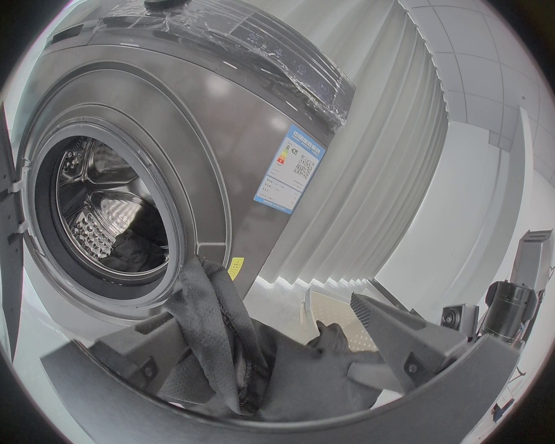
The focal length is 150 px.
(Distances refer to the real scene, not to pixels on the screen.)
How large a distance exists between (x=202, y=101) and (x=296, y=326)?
613 mm

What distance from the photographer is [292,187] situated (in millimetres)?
209

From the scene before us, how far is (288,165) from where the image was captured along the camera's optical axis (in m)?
0.191

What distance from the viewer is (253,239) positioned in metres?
0.225

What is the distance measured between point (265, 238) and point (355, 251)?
129.0 cm

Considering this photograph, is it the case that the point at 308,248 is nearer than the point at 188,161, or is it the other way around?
the point at 188,161

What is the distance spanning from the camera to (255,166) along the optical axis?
0.577 ft

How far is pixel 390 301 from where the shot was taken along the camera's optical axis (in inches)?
62.83

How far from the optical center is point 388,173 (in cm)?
93.3

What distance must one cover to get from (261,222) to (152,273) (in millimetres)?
273

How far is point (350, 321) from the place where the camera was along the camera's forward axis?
1.929 feet

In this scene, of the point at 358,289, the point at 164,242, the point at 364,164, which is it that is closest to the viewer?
the point at 164,242

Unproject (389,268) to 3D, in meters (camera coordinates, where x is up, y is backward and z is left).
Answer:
(-0.674, -1.778, -1.594)

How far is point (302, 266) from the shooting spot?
39.40 inches

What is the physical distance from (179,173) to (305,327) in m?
0.496

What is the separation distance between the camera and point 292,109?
15.7 cm

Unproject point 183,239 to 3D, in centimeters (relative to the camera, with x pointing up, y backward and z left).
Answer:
(-2.5, -18.7, 13.0)

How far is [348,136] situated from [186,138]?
0.821m

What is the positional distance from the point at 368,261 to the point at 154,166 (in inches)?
73.81

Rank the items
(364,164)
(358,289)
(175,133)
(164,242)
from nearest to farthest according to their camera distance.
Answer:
(175,133)
(164,242)
(364,164)
(358,289)

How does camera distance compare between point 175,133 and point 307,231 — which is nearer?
point 175,133

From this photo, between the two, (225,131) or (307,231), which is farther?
(307,231)

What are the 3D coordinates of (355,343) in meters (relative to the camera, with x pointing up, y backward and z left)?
(-0.563, -0.521, -0.361)
